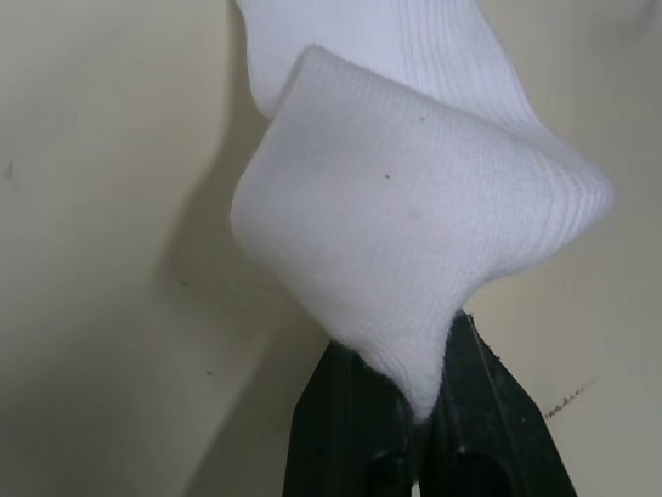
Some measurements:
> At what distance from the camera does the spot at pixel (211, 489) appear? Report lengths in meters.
0.082
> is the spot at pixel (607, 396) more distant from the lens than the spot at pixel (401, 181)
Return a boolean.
True
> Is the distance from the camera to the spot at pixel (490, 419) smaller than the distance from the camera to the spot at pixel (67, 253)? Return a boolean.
True
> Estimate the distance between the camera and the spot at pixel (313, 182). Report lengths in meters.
0.065
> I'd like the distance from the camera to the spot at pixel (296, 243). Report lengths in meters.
0.066
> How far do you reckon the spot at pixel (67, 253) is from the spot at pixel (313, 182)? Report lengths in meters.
0.050
